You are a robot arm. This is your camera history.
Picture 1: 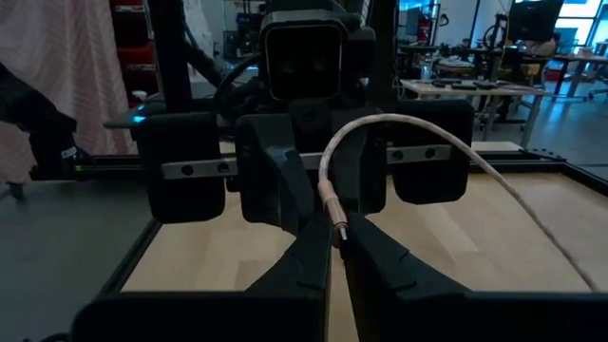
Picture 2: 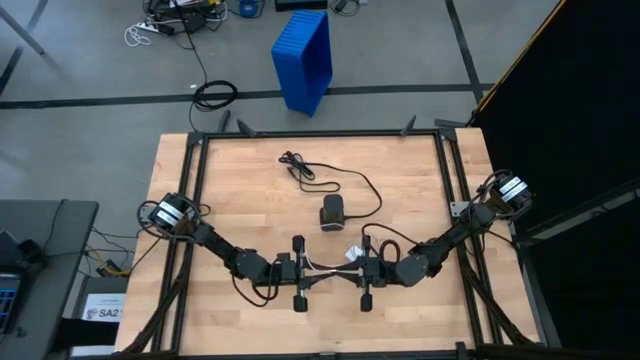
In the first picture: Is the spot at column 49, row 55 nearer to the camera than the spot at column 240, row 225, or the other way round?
spot at column 240, row 225
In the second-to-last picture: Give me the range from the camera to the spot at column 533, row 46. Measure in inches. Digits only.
134.1
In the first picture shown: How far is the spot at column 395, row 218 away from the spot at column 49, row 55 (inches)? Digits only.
89.2
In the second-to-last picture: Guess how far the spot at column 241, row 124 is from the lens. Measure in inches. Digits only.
6.2
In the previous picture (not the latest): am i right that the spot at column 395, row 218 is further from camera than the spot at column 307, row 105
Yes
